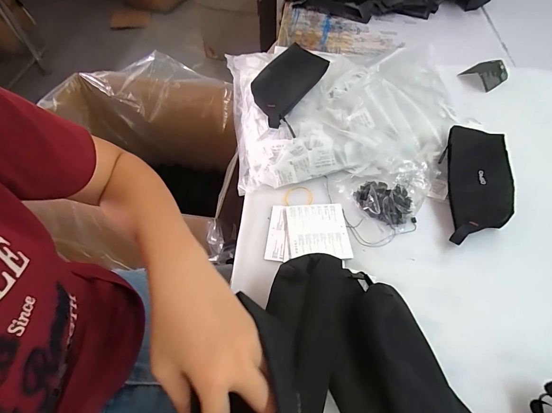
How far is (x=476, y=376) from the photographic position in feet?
1.280

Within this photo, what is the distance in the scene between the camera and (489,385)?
15.14 inches

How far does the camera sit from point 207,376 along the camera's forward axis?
0.704 ft

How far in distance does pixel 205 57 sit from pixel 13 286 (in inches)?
84.85

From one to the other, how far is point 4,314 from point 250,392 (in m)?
0.177

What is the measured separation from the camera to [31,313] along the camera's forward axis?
228 mm

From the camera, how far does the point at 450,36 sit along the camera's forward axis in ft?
2.974

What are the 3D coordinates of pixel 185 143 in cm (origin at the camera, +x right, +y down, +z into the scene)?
(-32.7, -22.9, 113.9)

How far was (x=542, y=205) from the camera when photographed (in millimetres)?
1043

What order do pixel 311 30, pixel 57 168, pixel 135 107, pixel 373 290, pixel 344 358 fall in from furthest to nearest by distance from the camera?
pixel 135 107 > pixel 311 30 > pixel 373 290 > pixel 344 358 > pixel 57 168

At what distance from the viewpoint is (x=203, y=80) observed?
100.1 centimetres

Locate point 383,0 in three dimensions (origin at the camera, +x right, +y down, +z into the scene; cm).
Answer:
(32.1, -61.4, 93.5)

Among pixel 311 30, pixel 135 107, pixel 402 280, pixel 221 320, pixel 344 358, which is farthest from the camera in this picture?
pixel 135 107

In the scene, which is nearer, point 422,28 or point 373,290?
point 373,290

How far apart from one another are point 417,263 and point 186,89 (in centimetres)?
86.3

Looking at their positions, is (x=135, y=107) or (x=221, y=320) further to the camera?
(x=135, y=107)

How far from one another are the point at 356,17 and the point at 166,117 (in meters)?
0.670

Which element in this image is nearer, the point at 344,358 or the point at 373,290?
the point at 344,358

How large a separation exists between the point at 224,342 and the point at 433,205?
0.444 meters

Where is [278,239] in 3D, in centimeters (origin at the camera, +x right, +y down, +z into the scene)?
(0.3, 5.2, 49.3)

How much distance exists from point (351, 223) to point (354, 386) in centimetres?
23.7

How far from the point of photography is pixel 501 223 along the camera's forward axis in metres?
0.488

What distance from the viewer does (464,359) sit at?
1.312ft
